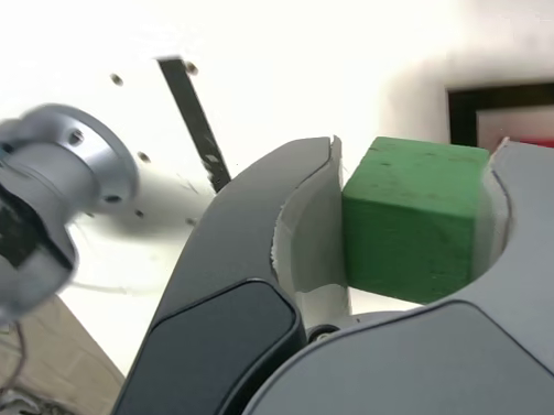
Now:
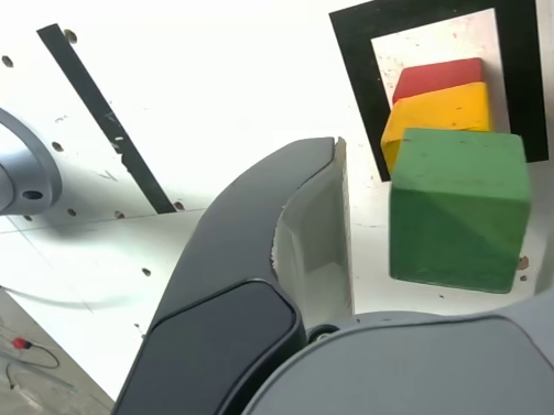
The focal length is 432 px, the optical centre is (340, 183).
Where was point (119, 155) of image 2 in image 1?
[207, 171]
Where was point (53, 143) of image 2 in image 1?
[139, 153]
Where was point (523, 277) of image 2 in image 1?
out of view
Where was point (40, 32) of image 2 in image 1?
[160, 60]
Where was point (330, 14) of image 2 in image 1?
[447, 89]
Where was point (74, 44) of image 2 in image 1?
[192, 75]
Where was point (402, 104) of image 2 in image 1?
hidden
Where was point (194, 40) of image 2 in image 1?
[314, 88]
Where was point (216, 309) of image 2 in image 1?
on the gripper
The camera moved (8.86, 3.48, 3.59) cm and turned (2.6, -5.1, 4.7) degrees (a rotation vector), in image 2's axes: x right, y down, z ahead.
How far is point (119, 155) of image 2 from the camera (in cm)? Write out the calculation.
Same point in image 1: (207, 171)
Lens distortion: small
Without the rotation = (207, 171) rotated by (-2.6, 5.1, -4.7) degrees = (248, 200)
Parallax in x = 248 - 119 = 129 px
Pixels from centre = 248 - 340 = -92 px
Depth = (focal length · move right - pixels from centre · move ahead) / parallax = (432 · 8.86 - (-92) · 3.59) / 129 = (3827.52 - (-330.28)) / 129 = 4157.8 / 129 = 32.2 cm
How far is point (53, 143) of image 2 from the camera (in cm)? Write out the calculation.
Same point in image 1: (139, 153)
Lens distortion: small
Without the rotation = (139, 153) rotated by (-2.6, 5.1, -4.7) degrees = (183, 188)
Parallax in x = 183 - 53 = 130 px
Pixels from centre = 183 - 340 = -157 px
Depth = (focal length · move right - pixels from centre · move ahead) / parallax = (432 · 8.86 - (-157) · 3.59) / 130 = (3827.52 - (-563.63)) / 130 = 4391.15 / 130 = 33.8 cm
